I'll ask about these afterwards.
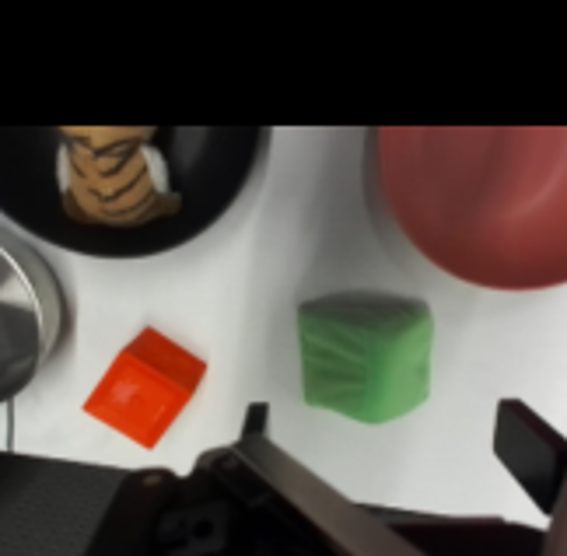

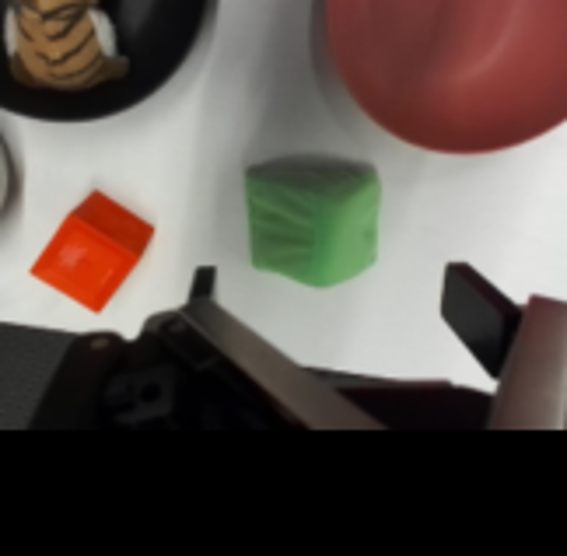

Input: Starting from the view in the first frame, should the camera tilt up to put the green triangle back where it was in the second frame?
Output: No.
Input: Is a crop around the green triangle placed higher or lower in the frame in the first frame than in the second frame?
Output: Lower.
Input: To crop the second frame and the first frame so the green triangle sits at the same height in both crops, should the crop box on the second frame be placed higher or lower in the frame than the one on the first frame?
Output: Higher.
